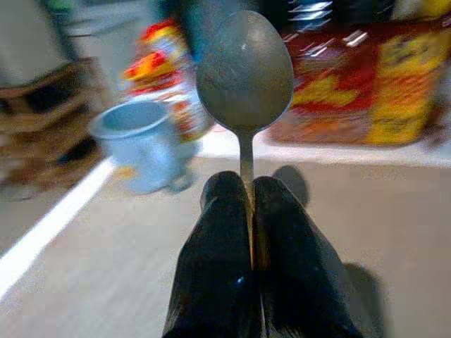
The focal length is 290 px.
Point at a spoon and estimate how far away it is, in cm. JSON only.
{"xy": [244, 72], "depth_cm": 12.5}
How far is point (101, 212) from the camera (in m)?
0.30
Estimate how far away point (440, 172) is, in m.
0.27
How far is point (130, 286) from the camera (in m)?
0.23
